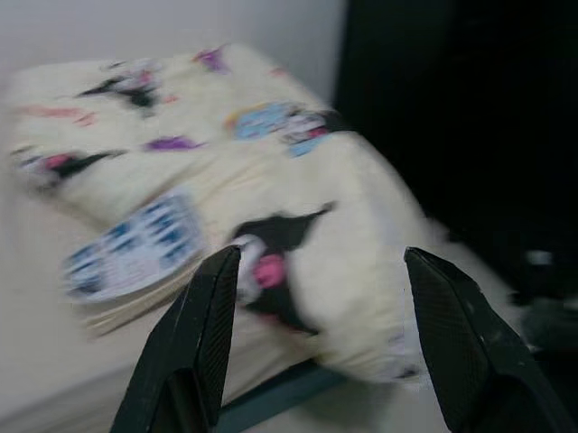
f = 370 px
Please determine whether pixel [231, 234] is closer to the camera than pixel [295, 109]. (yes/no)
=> Yes.
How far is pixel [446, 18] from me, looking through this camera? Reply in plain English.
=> The camera is 85.1 cm from pixel [446, 18].
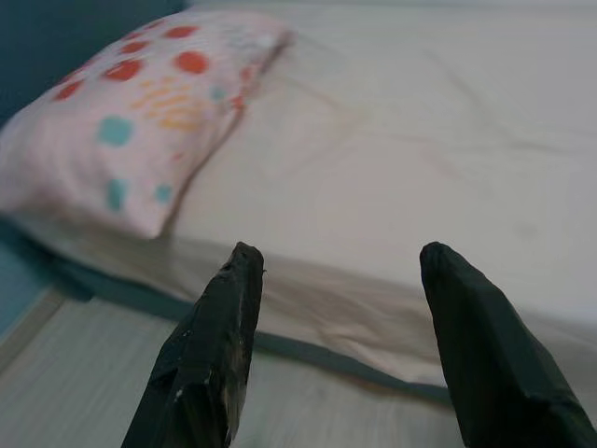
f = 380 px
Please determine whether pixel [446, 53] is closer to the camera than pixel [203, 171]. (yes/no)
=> No.
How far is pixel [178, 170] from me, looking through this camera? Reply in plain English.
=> The camera is 57.5 cm from pixel [178, 170].
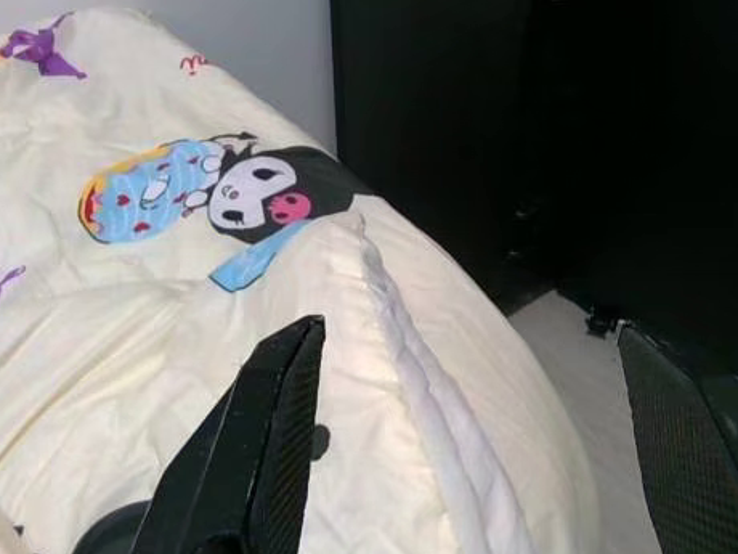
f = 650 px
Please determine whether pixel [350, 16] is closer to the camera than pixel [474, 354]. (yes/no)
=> No.
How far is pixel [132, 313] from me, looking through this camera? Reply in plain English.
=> The camera is 45.9 cm from pixel [132, 313].
